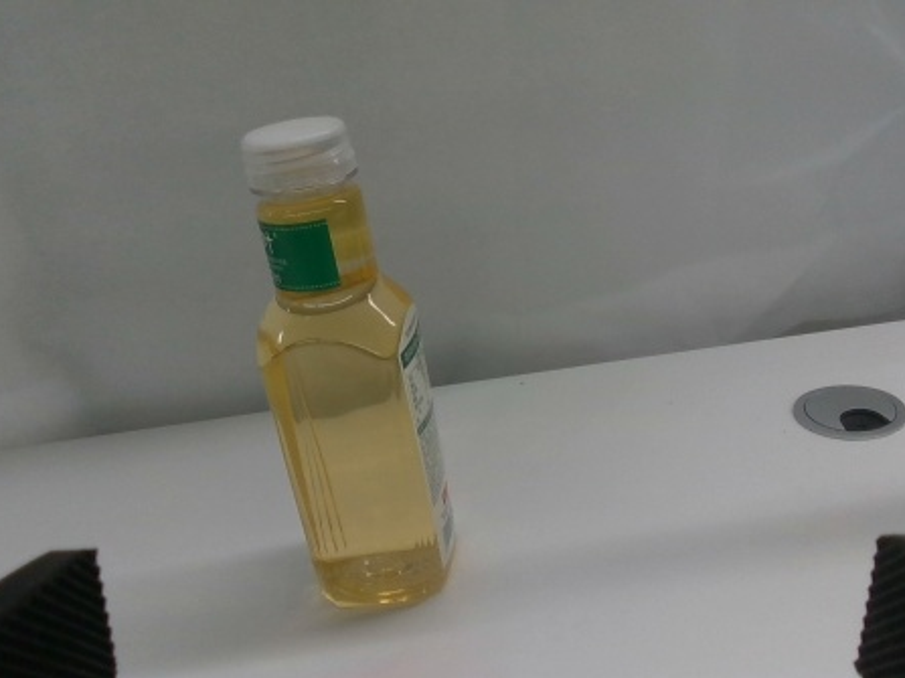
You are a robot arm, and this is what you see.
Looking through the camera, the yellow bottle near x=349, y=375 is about 34 cm away.
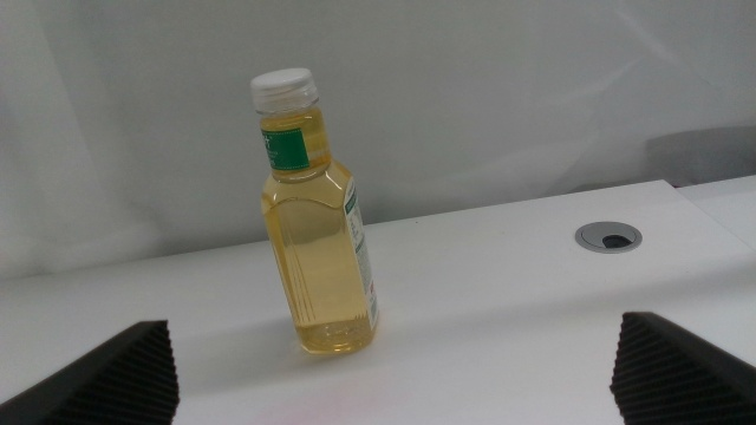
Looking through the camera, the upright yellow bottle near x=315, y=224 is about 34 cm away.
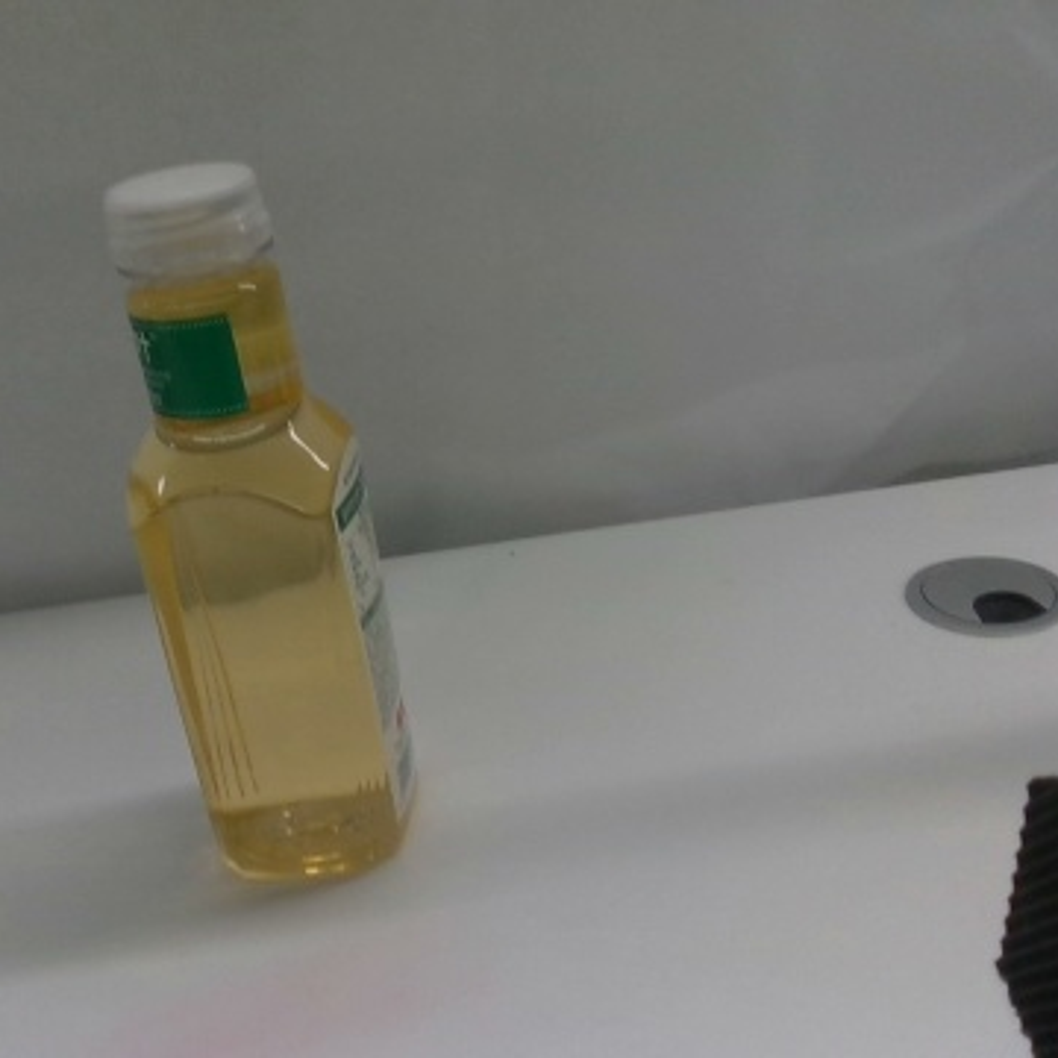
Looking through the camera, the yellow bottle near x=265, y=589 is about 34 cm away.
